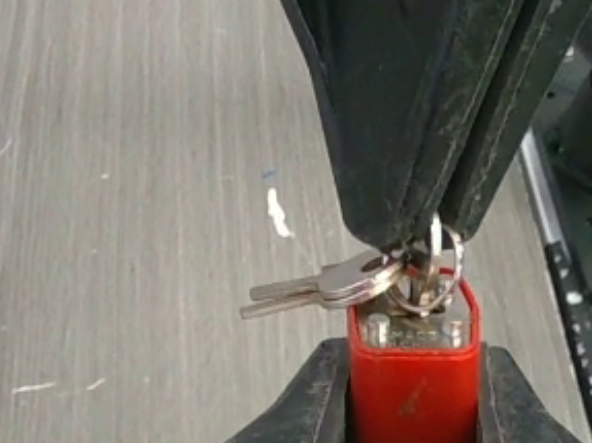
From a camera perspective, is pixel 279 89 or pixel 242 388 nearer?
pixel 242 388

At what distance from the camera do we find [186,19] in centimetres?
52.8

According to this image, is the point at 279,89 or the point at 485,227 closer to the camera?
the point at 485,227

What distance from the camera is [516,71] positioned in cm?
10.3

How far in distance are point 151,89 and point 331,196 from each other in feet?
0.404

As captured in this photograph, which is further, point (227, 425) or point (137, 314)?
point (137, 314)

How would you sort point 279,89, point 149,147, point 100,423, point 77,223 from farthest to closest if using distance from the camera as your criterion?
point 279,89 > point 149,147 > point 77,223 > point 100,423

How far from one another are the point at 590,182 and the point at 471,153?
38.8 cm

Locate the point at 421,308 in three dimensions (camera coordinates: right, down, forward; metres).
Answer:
(0.018, 0.013, 0.115)

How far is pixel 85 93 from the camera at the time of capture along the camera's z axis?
483 millimetres

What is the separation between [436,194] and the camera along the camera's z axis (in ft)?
0.371

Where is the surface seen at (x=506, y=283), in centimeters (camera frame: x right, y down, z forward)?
(11.7, 3.4, 44.0)

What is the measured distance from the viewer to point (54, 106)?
0.475 m

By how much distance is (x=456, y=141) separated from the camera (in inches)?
4.25

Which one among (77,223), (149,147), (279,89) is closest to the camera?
(77,223)

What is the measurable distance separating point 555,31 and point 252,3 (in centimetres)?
46.0

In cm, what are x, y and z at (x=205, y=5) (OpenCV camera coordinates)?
(-5.6, -13.7, 53.8)

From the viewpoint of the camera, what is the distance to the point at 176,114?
0.483 metres

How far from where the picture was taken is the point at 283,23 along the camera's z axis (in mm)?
537

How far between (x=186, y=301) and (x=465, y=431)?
315 millimetres

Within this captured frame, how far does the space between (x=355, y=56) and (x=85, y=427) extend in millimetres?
299

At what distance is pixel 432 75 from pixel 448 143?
10 millimetres

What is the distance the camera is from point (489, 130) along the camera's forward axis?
0.108 metres
